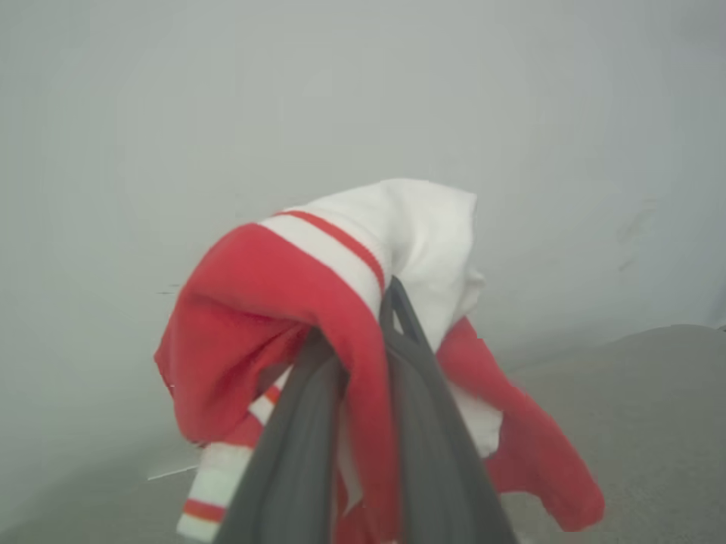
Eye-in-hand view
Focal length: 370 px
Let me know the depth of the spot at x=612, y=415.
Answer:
Along the camera's viewing axis, the spot at x=612, y=415 is 447 mm out.
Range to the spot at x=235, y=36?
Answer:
From where the picture was taken, the spot at x=235, y=36 is about 391 mm away.
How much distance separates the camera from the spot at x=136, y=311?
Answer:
In camera coordinates, the spot at x=136, y=311 has a depth of 495 mm.
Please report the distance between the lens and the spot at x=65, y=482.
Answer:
From where the picture was taken, the spot at x=65, y=482 is about 570 mm away.
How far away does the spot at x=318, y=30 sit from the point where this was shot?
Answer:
The spot at x=318, y=30 appears at a camera distance of 410 mm.
